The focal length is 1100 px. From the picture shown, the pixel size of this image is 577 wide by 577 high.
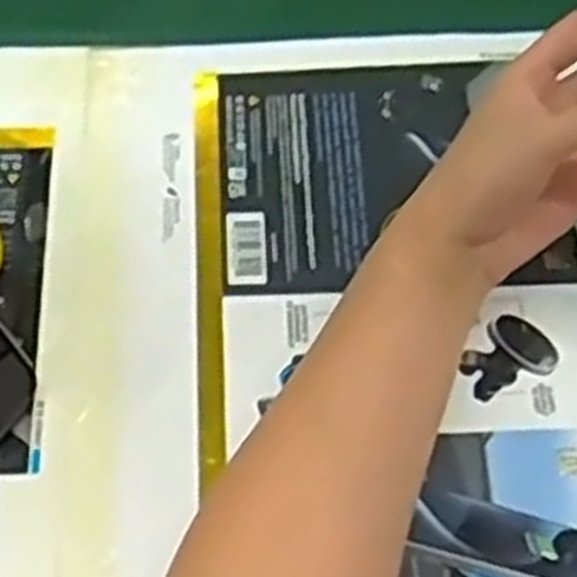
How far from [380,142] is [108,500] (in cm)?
23.8

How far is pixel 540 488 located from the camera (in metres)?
0.50

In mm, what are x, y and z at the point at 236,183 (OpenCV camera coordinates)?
(-28, -56, 585)

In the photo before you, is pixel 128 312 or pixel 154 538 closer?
pixel 154 538

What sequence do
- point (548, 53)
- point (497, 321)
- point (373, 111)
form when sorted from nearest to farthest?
point (548, 53) → point (497, 321) → point (373, 111)

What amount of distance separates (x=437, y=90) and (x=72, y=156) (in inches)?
8.01

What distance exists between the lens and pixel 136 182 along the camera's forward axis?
587 mm

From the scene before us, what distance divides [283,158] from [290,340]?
109mm

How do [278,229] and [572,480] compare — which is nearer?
[572,480]

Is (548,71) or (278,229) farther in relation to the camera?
(278,229)

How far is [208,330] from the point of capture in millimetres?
542

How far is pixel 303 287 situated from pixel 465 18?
22.37 inches

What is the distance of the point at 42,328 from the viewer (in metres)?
0.54

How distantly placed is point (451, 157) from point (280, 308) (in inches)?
5.18

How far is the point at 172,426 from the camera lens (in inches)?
20.31

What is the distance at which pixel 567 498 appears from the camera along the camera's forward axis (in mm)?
502

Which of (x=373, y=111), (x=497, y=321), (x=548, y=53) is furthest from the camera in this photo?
(x=373, y=111)

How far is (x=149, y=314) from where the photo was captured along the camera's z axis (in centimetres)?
54.7

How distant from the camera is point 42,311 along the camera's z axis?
0.55 m

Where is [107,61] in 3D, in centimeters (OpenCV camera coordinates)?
(-10.2, -12.8, 62.0)

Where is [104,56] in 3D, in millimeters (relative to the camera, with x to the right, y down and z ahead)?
(-104, -131, 620)

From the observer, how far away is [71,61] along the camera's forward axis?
61.9 centimetres
